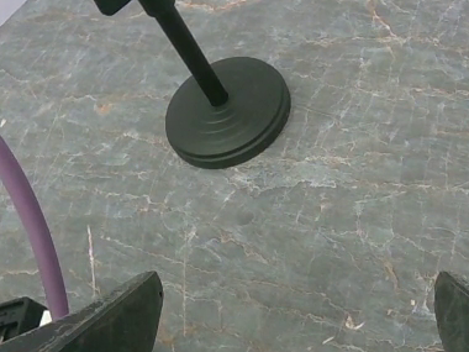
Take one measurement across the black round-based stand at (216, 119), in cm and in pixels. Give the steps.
Real size ≈ 10.8 cm
Edge pixels: (173, 146), (283, 79)
Size in the image = √((283 − 173)² + (146 − 79)²) = 129 px
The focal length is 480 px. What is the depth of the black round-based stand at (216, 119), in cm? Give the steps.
Depth = focal length × real size ÷ size in the image = 480 × 10.8 ÷ 129 = 40.2 cm
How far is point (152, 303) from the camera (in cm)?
14.4
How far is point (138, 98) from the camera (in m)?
0.47
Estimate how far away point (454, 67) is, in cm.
38.3
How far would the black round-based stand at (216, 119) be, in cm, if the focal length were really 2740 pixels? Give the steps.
Depth = focal length × real size ÷ size in the image = 2740 × 10.8 ÷ 129 = 229.4 cm
